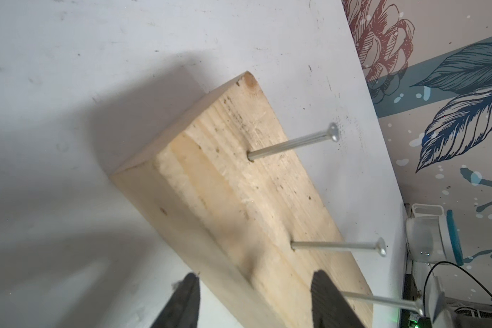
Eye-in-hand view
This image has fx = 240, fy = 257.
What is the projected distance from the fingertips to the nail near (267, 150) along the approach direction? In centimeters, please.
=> 3.5 centimeters.
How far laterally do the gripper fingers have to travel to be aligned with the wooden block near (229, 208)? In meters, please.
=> Left: 0.011 meters.
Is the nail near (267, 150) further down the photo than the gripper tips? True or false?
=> False.
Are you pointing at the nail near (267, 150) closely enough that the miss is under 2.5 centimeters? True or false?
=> False.
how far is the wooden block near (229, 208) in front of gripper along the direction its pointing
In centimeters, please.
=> 1.7 centimeters.
